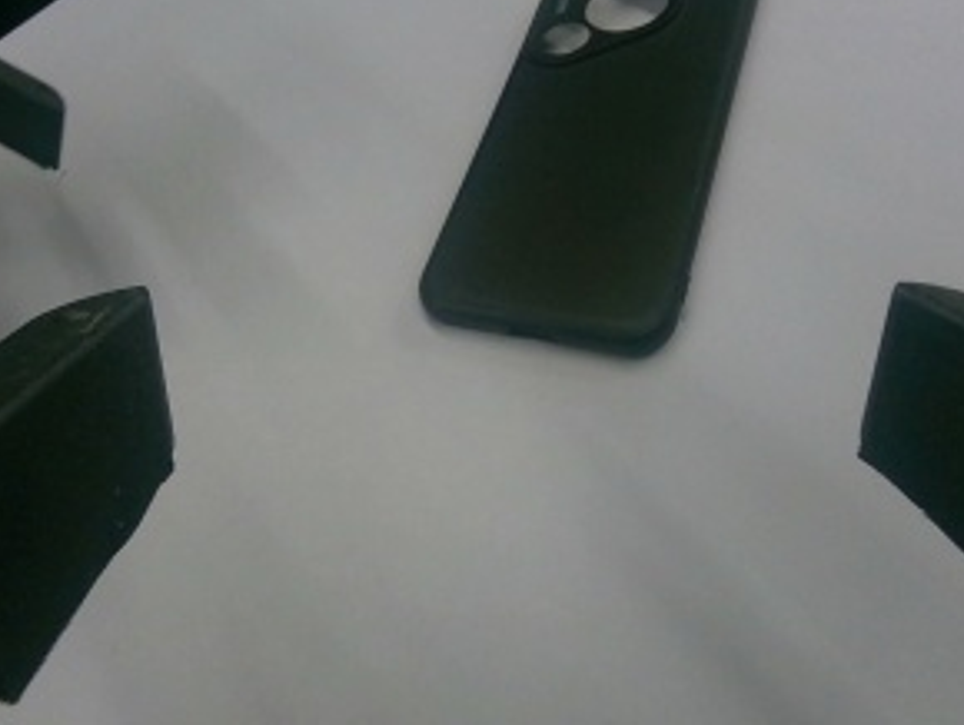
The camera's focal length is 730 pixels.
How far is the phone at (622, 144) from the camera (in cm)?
24.4
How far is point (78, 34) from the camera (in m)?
0.39
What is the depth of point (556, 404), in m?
0.20
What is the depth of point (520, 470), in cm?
19.0
